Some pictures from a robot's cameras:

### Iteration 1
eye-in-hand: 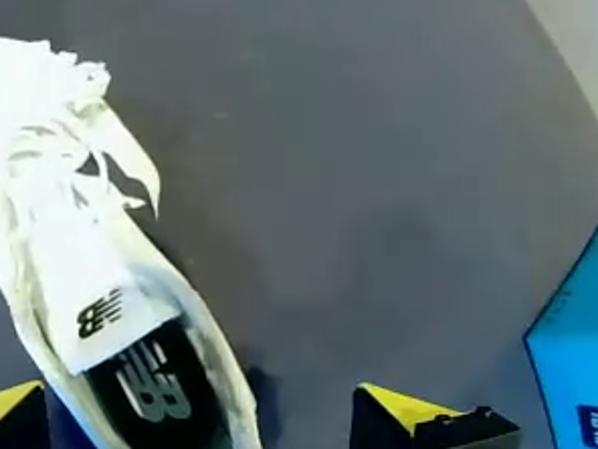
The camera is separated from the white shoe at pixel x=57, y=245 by 15.5 centimetres.
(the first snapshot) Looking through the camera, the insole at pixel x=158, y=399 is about 17.8 centimetres away.
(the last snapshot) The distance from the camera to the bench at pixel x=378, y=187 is 31.4 centimetres.

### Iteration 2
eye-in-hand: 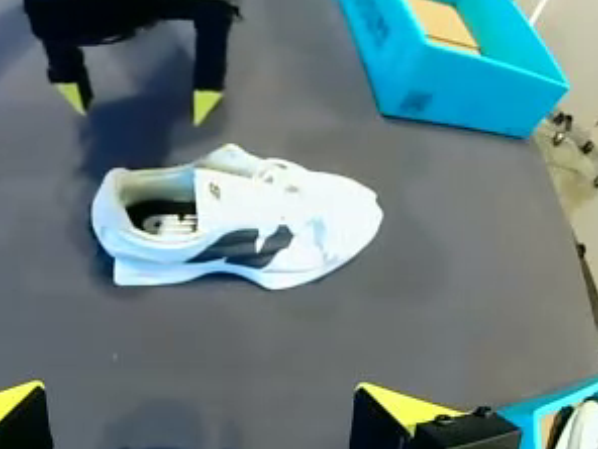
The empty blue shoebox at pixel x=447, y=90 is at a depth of 54.7 centimetres.
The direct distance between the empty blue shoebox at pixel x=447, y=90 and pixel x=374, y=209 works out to 23.6 centimetres.

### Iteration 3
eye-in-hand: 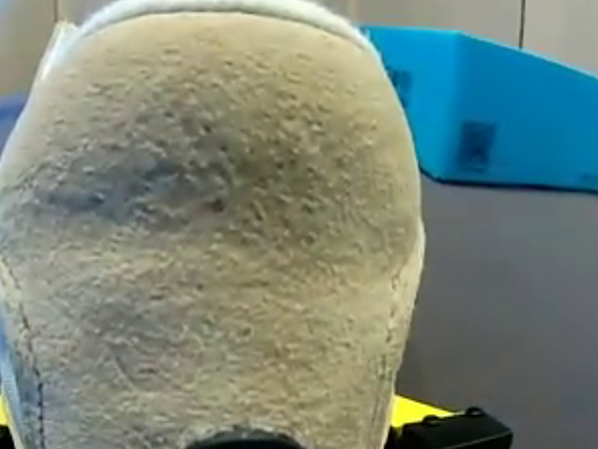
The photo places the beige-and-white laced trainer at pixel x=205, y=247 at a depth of 5.8 centimetres.
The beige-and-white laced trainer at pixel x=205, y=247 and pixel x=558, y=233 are 35.7 centimetres apart.
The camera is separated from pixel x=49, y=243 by 5.4 centimetres.
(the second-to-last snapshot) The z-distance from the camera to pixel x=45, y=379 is 32.7 centimetres.
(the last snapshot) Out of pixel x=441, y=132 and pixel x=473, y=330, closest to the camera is pixel x=473, y=330.
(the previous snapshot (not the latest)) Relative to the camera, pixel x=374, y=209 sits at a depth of 44.3 centimetres.
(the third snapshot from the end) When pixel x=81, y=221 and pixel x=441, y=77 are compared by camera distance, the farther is pixel x=441, y=77.
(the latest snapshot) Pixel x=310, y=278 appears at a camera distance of 6.3 centimetres.
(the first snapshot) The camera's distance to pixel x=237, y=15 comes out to 30.5 centimetres.
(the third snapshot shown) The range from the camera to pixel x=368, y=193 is 6.6 centimetres.
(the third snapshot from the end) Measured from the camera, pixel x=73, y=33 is 25.7 centimetres away.
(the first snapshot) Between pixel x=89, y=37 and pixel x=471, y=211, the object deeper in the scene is pixel x=471, y=211.
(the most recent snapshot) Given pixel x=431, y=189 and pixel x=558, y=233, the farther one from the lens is pixel x=431, y=189.
